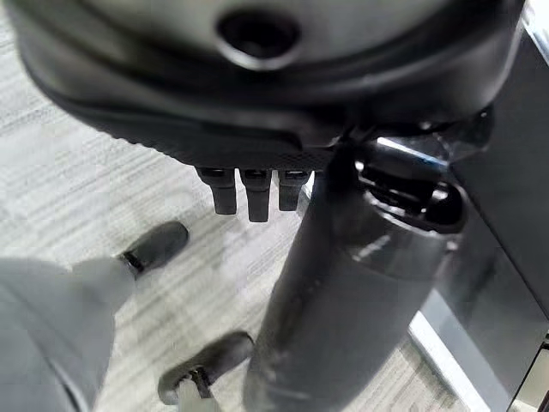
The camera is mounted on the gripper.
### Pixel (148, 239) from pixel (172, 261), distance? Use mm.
77 mm

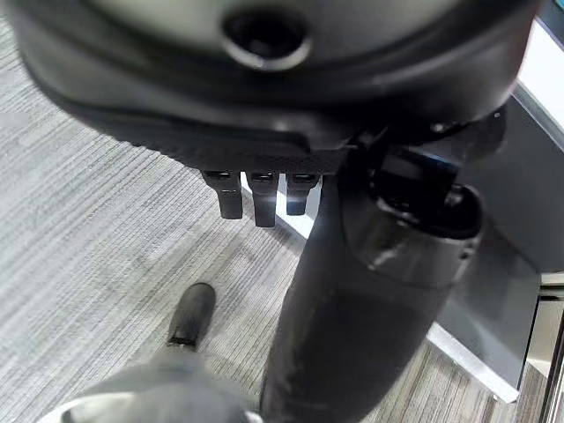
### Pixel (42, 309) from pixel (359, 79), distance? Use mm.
677 mm

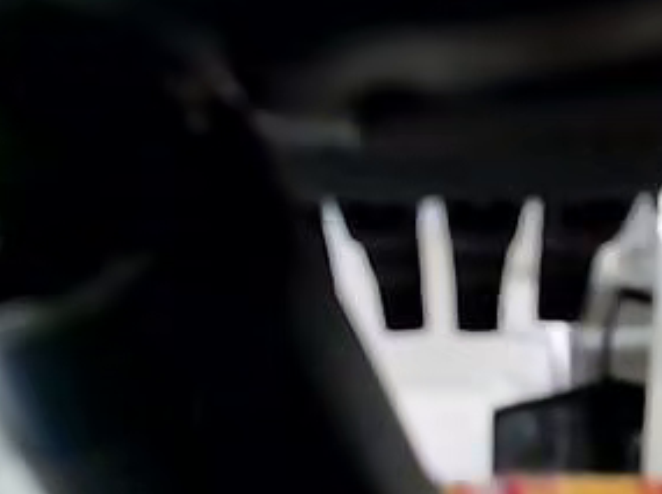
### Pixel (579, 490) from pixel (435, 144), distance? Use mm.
166 mm

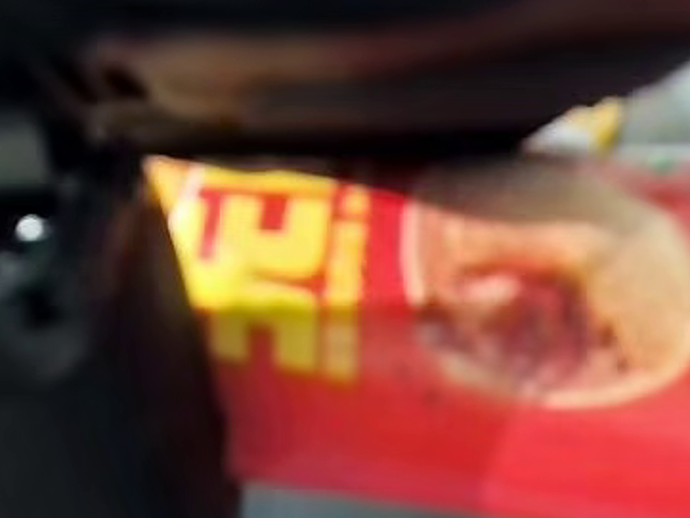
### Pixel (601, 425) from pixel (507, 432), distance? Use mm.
12 mm

